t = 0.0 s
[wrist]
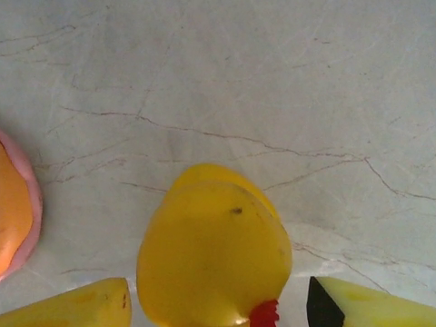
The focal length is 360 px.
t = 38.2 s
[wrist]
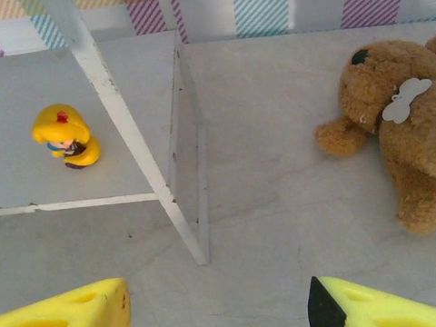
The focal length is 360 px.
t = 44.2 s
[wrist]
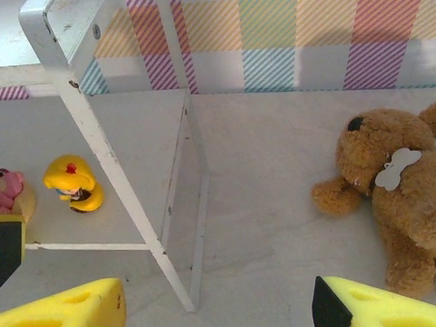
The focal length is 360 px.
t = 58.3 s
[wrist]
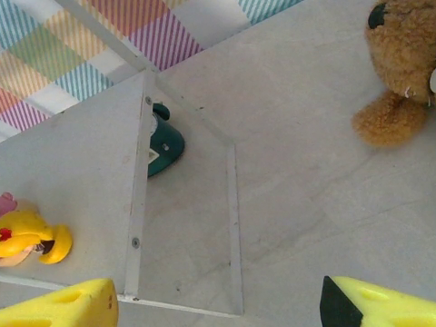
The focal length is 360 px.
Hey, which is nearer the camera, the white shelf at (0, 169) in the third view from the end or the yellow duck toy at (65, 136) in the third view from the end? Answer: yellow duck toy
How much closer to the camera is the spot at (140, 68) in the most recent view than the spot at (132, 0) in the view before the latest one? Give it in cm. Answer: 21.9
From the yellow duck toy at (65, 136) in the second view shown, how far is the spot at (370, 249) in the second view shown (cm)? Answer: 32.1
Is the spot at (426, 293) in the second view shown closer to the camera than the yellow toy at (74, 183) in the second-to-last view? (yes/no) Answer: no
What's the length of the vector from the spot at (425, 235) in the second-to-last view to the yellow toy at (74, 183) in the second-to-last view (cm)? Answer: 30.0
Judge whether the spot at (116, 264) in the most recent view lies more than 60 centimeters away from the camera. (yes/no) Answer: no
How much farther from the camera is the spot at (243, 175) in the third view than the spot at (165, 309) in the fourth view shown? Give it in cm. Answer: 12.2
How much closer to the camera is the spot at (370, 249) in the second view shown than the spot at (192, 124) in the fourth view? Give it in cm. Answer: 12.1
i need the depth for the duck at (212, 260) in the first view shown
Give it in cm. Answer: 7.6
